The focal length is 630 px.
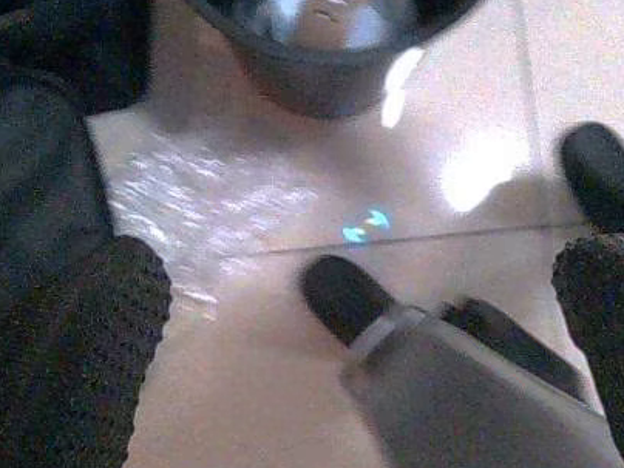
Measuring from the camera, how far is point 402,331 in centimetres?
27.9

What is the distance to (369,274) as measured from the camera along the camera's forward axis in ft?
1.980

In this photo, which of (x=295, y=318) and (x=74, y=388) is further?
(x=295, y=318)

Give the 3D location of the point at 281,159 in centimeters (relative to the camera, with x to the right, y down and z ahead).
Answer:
(-2.8, -7.1, 60.0)

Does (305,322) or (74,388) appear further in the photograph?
(305,322)

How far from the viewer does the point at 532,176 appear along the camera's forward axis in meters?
0.626

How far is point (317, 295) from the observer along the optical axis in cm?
57.7

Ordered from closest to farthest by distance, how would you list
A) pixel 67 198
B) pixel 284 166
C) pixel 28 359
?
pixel 28 359 < pixel 67 198 < pixel 284 166

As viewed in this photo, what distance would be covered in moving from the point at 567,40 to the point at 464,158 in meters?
0.161

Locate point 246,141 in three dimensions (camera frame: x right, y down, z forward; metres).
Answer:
(-0.061, -0.087, 0.592)

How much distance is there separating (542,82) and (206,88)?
335 millimetres

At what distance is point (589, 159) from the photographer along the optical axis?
1.908 ft

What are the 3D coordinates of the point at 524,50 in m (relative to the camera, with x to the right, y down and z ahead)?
(0.215, -0.186, 0.630)

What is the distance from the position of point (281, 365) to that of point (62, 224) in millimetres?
236

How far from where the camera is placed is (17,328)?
2.91 inches

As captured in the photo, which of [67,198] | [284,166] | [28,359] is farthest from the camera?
[284,166]

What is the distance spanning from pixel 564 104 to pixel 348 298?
299mm

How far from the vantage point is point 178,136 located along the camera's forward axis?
0.579m

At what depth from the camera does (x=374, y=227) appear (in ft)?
2.001

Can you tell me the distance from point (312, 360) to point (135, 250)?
514mm

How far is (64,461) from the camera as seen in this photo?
2.76 inches

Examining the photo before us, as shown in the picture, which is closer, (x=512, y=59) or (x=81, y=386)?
(x=81, y=386)
